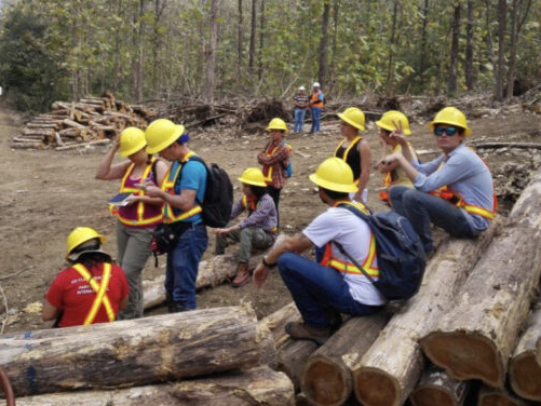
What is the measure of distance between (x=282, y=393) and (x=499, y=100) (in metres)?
16.6

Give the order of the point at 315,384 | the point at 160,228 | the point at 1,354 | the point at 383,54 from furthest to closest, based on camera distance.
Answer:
the point at 383,54
the point at 160,228
the point at 315,384
the point at 1,354

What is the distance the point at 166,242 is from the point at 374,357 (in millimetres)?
2124

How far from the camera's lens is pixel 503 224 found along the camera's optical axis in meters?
6.30

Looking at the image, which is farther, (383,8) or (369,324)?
(383,8)

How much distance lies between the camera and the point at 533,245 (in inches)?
218

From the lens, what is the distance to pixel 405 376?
3.76 m

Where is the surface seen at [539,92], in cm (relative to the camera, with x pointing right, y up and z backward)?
(837, 345, -1779)

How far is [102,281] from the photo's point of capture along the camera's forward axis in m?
4.27

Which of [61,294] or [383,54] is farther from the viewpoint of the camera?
[383,54]

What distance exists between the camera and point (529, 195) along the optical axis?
690cm

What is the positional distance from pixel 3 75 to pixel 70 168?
22.8 m

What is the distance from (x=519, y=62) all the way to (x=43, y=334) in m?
24.8

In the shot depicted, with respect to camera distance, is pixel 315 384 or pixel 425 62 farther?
pixel 425 62

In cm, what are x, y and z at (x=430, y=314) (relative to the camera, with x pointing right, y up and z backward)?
(124, -86, -444)

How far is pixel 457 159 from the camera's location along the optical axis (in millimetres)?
5481

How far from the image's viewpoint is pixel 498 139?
1243cm

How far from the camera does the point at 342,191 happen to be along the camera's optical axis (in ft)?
14.6

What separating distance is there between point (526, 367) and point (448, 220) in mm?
2100

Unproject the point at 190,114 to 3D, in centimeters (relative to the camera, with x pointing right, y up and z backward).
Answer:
(-288, 318, -2095)

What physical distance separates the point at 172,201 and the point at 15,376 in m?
1.99

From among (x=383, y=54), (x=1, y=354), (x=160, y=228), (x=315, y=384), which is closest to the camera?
(x=1, y=354)

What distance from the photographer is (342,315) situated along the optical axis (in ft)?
16.7
